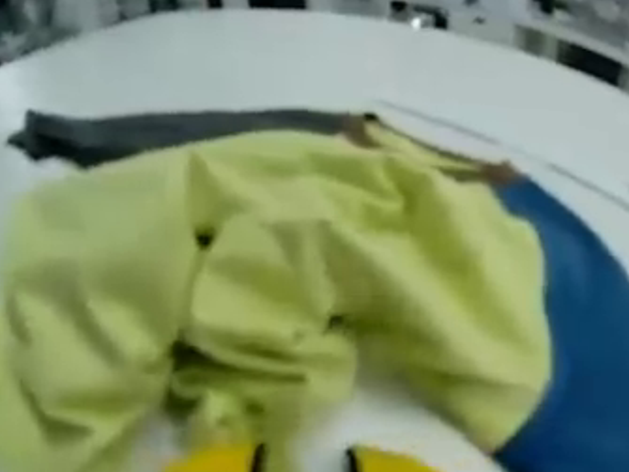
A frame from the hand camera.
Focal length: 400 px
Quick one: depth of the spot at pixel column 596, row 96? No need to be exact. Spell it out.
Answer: fifty-three centimetres
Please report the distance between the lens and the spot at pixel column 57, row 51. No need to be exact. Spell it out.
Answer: one hundred centimetres
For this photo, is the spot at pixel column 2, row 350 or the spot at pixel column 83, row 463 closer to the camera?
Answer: the spot at pixel column 83, row 463
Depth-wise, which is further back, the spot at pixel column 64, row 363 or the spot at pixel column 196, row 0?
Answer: the spot at pixel column 196, row 0
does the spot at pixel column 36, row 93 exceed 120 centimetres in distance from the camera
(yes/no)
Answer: no
